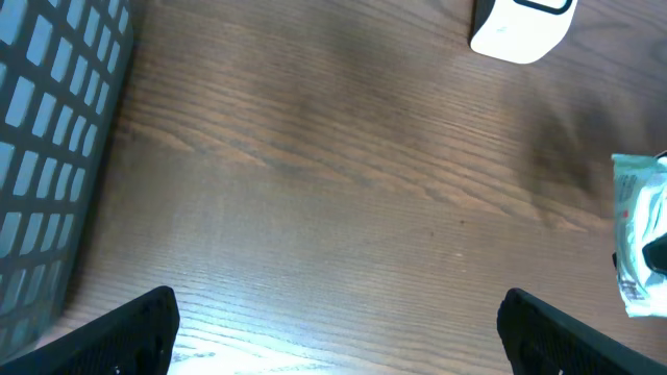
please estimate depth for the point at [490, 110]
[cm]

39.9 cm

What's the as-the-crow-flies distance from the point at [359, 174] to the point at [490, 110] (cm)?

18.0 cm

I want the one farther from the camera, the point at [285, 294] or the point at [569, 292].

The point at [569, 292]

Estimate the distance between the camera and the point at [359, 174]. [cm]

36.1 cm

The point at [503, 113] from the point at [285, 294], distance (cm)?

32.5 cm

depth of the point at [524, 180] relative to the point at [163, 181], how much more
[cm]

7.0 cm

